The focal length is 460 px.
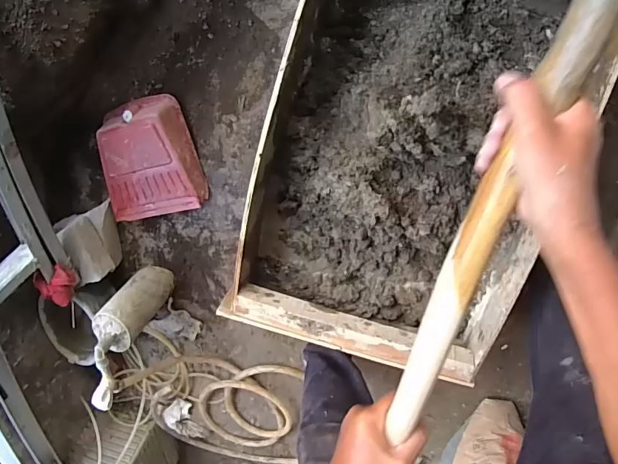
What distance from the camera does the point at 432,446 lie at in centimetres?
125.2

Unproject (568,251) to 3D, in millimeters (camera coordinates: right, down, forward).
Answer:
(180, 10, 280)

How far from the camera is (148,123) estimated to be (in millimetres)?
979

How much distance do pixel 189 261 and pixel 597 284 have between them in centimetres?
104.2

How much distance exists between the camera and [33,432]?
1035mm

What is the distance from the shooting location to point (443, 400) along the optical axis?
3.891 ft

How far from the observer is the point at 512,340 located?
1.05 m

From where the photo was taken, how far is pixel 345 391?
85.2 centimetres

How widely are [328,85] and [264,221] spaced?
279 millimetres

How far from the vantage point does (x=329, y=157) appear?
30.41 inches

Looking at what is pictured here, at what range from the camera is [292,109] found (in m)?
0.77

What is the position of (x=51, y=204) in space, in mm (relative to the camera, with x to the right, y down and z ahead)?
(-770, -107, 1189)

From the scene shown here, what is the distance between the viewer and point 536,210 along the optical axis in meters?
0.29

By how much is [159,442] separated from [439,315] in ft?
4.45

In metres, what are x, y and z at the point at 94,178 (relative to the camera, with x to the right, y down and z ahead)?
(-0.593, -0.161, 1.143)

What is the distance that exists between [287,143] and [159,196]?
43.4cm
